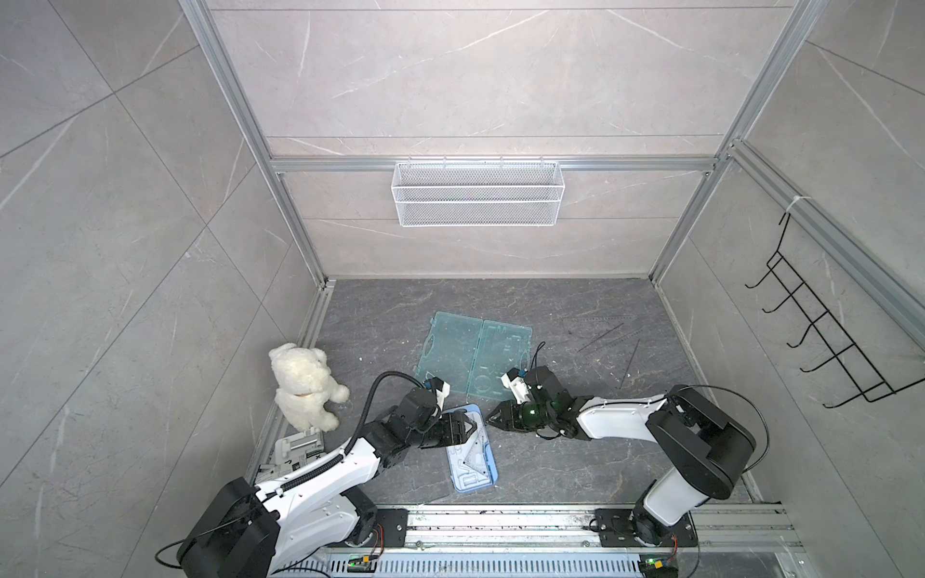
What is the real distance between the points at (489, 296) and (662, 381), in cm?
56.6
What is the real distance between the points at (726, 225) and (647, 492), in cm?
73.7
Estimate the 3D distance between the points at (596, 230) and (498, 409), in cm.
65.7
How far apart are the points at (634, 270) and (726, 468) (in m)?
0.922
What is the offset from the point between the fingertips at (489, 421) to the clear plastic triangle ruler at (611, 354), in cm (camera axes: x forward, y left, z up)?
16.8, -36.9, 14.4
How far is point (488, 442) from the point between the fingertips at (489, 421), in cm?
5.1
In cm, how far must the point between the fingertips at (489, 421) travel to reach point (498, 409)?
6.5
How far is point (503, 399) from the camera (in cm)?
94.6
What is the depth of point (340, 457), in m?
0.533
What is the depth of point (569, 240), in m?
1.158
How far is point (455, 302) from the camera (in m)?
1.169
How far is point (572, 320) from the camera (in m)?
1.118
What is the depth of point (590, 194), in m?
1.025
